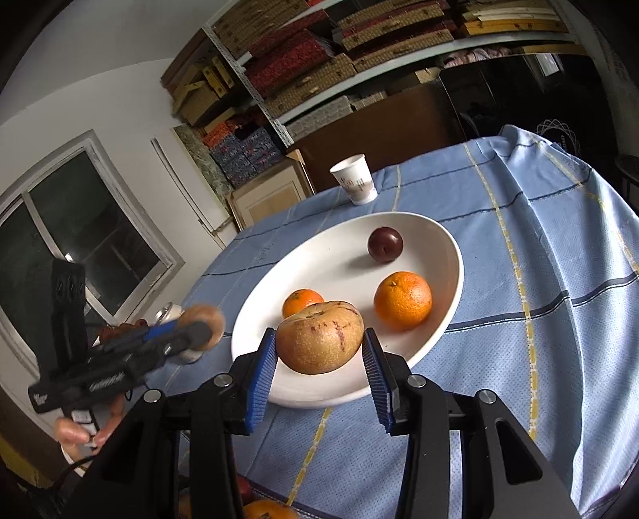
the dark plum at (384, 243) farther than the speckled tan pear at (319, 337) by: 6.0 in
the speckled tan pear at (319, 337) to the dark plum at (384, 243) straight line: 7.0 in
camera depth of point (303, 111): 45.8 in
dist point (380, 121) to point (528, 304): 47.4 in
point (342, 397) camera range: 5.8 in
